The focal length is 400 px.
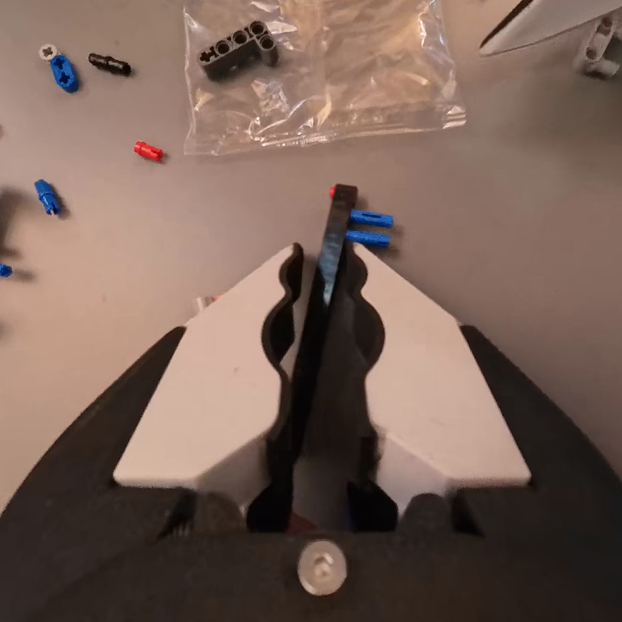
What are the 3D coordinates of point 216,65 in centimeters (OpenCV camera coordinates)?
(-3.9, -10.2, 15.9)

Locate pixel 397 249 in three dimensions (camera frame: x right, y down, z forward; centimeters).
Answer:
(3.4, -2.5, 15.5)

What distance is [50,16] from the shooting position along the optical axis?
172mm

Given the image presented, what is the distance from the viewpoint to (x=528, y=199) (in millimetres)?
154

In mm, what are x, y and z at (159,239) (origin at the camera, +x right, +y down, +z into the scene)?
(-60, -30, 161)

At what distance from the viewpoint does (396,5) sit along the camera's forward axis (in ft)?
0.535

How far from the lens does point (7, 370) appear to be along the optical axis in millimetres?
159

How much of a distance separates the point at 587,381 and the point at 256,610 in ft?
0.481

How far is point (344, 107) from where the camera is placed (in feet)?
0.527

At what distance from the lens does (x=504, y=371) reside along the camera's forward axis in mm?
81

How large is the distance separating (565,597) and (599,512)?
17 millimetres

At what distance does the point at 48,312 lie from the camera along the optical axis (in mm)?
160

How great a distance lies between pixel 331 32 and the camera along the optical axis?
6.45 inches

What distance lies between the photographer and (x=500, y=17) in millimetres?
161
